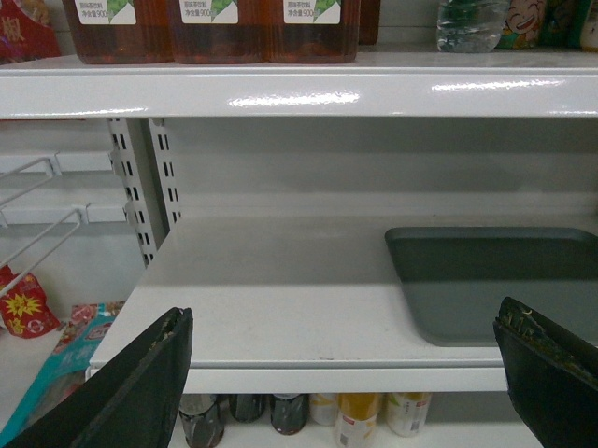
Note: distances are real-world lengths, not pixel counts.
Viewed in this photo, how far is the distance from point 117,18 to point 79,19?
2.8 cm

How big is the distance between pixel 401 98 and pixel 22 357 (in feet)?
2.78

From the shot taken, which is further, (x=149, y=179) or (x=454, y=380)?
(x=149, y=179)

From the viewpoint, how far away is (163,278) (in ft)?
1.77

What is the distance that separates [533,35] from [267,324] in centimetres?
45.6

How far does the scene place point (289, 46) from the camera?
0.930 feet

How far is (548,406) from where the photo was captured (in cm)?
8.3

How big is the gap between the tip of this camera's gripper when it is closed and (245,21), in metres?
0.26

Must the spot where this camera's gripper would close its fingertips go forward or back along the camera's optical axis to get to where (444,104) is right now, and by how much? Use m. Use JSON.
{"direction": "forward", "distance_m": 0.160}

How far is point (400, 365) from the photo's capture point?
405 millimetres

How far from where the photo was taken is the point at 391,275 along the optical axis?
1.772ft

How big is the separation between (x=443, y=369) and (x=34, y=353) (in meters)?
0.77

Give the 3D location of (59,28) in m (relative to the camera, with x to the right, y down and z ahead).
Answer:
(-0.362, -0.301, 0.553)

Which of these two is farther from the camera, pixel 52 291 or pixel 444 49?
pixel 52 291

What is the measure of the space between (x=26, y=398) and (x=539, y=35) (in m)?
0.93

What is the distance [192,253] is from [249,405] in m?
0.28

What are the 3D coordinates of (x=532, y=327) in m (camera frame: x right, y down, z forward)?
(0.051, 0.021, 0.086)

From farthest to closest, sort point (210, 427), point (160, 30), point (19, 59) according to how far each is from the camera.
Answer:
point (210, 427) > point (19, 59) > point (160, 30)

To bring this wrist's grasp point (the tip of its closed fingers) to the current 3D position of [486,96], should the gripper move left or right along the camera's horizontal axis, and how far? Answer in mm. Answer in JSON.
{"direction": "right", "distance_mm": 112}

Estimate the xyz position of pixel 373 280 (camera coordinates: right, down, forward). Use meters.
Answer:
(0.091, 0.066, 0.532)

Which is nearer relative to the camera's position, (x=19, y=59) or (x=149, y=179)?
(x=19, y=59)

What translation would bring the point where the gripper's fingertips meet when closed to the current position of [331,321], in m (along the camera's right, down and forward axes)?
(0.019, 0.084, 0.359)

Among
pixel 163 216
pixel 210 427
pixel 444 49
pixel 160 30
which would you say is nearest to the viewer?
pixel 160 30

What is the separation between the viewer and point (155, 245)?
730 millimetres

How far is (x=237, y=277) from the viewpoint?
54.2 centimetres

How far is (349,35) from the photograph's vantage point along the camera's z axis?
0.29m

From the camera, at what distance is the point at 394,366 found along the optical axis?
1.330ft
